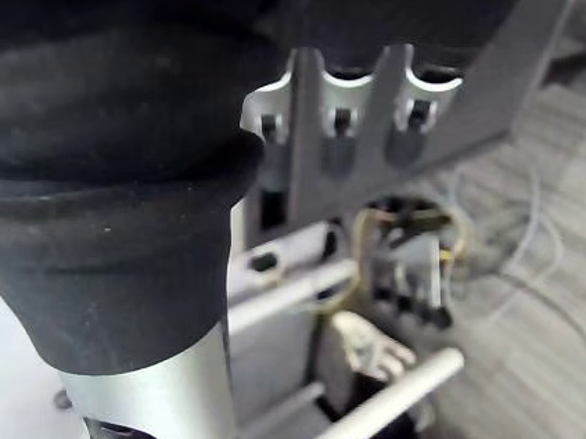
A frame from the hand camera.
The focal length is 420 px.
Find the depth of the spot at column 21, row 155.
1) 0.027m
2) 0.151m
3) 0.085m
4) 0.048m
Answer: 4
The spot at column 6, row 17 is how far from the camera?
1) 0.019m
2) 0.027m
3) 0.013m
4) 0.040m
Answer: 4
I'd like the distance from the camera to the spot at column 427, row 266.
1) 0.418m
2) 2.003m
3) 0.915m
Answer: 3
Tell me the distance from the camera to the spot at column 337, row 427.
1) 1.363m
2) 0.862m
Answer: 2
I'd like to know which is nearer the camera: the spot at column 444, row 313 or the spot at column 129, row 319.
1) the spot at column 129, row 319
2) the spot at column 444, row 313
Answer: 1
